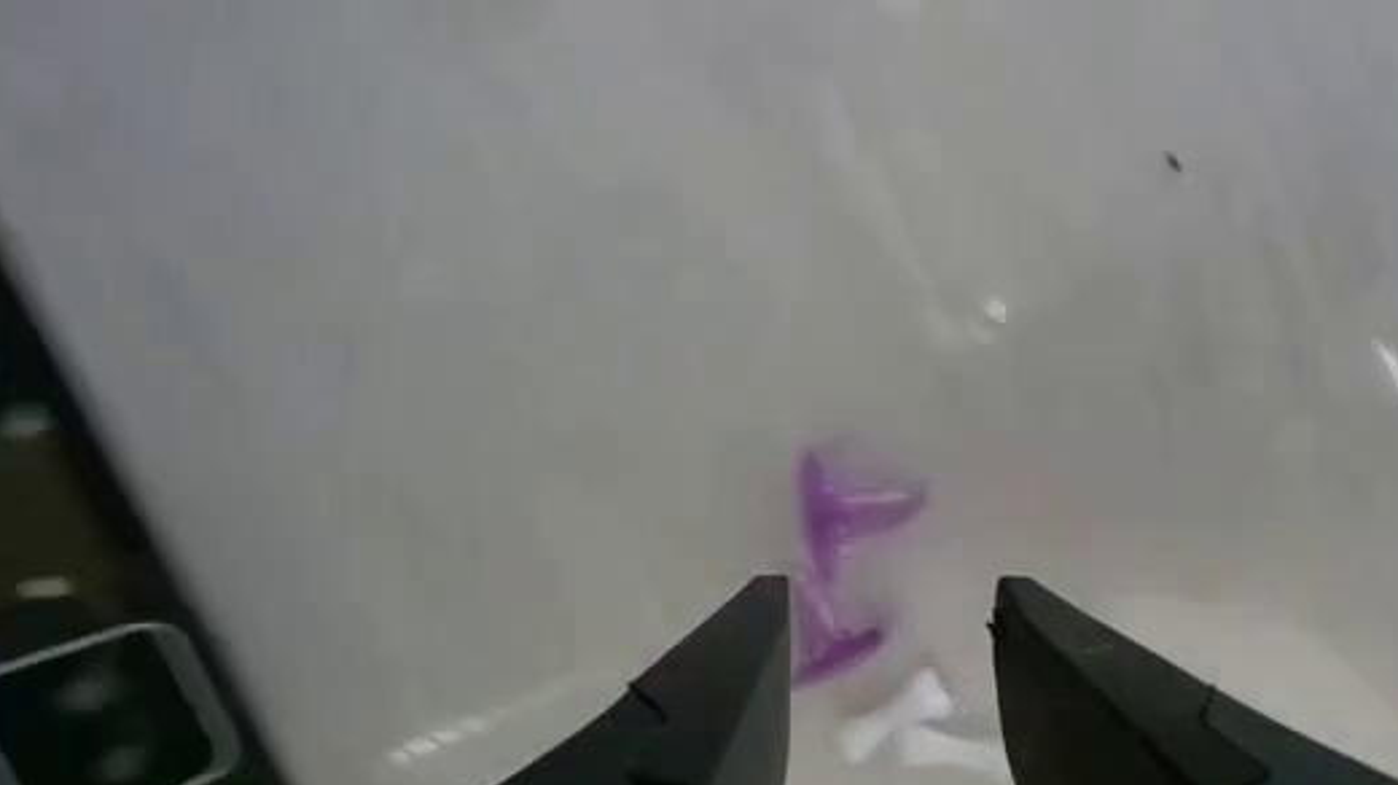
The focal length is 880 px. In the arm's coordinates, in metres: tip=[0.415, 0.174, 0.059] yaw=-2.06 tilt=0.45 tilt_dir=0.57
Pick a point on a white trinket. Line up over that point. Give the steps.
White trinket: pixel (910, 713)
Where the gripper would land: (1001, 542)
Error right in the image ≈ -0.017 m
Error up in the image ≈ -0.035 m
Image right, in the arm's axes = (cos(yaw), sin(yaw)) = (cos(-2.06), sin(-2.06)) = (-0.470, -0.883)
Image up, in the arm's axes = (-sin(yaw), cos(yaw)) = (0.883, -0.470)
Move = error right * image right + error up * image up = -0.017 * (-0.470, -0.883) + (-0.035) * (0.883, -0.470) = (-0.023, 0.031) m
New position = tip + move = (0.415, 0.174) + (-0.023, 0.031) = (0.392, 0.205) m
Length of the move = sqrt((-0.023)^2 + 0.031^2) = 0.039 m
Already lined up (within 0.02 m)? 0.039 >= 0.02, so no
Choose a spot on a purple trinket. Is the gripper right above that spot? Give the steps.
Purple trinket: pixel (829, 506)
Where the gripper would land: (1001, 542)
Error right in the image ≈ -0.033 m
Error up in the image ≈ 0.004 m
Image right, in the arm's axes = (cos(yaw), sin(yaw)) = (cos(-2.06), sin(-2.06)) = (-0.470, -0.883)
Image up, in the arm's axes = (-sin(yaw), cos(yaw)) = (0.883, -0.470)
Move = error right * image right + error up * image up = -0.033 * (-0.470, -0.883) + 0.004 * (0.883, -0.470) = (0.019, 0.027) m
New position = tip + move = (0.415, 0.174) + (0.019, 0.027) = (0.434, 0.201) m
Length of the move = sqrt(0.019^2 + 0.027^2) = 0.033 m
Lined up (within 0.02 m)? 0.033 >= 0.02, so no
